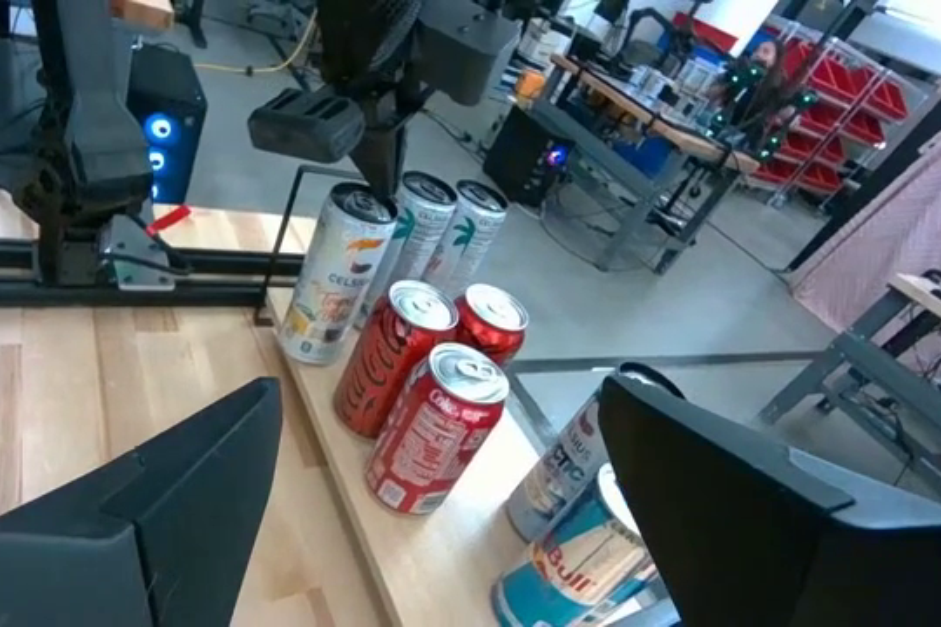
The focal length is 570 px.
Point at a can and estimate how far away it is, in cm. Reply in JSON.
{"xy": [448, 408], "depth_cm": 35.4}
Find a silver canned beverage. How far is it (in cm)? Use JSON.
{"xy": [561, 476], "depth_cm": 40.4}
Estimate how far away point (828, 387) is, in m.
2.541
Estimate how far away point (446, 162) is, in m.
3.616
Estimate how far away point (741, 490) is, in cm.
7.0
